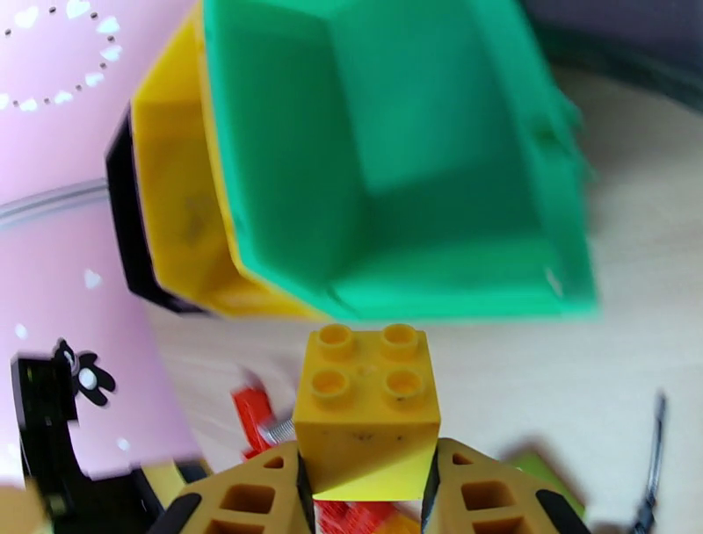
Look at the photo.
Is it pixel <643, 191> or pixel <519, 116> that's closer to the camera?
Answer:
pixel <519, 116>
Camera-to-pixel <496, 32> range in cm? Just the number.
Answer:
6.3
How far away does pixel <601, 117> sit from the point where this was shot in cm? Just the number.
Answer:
11.2
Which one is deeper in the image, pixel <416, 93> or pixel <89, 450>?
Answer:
pixel <89, 450>
